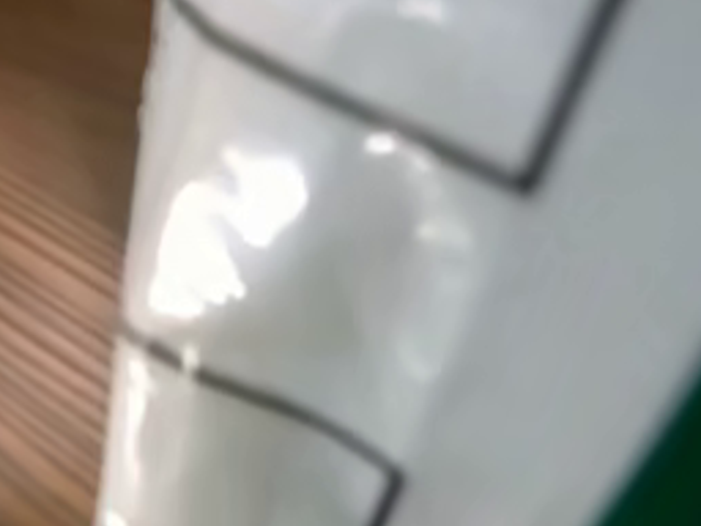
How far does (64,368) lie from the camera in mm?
308

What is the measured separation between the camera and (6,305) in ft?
1.04

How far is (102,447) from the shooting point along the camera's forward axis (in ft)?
1.00

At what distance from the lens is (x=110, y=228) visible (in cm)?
28.8

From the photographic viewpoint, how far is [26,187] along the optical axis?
0.30 m

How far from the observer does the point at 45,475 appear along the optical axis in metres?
0.32
